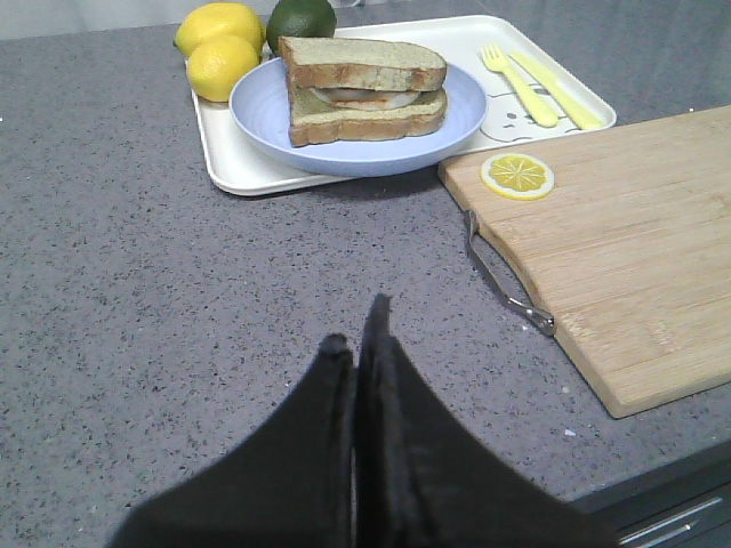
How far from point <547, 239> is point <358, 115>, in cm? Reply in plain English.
Close to 18.6 centimeters.
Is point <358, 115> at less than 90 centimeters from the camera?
Yes.
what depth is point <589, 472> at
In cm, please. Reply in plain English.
Close to 30.0 centimeters.
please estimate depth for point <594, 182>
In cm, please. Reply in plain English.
Maybe 45.5 centimeters.
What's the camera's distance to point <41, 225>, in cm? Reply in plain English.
About 41.3 centimeters from the camera.
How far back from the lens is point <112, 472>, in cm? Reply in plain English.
Depth: 28.5 centimeters.
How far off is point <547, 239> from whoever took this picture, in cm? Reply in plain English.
About 40.4 centimeters.
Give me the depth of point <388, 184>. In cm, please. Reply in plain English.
It's roughly 46.7 centimeters from the lens.
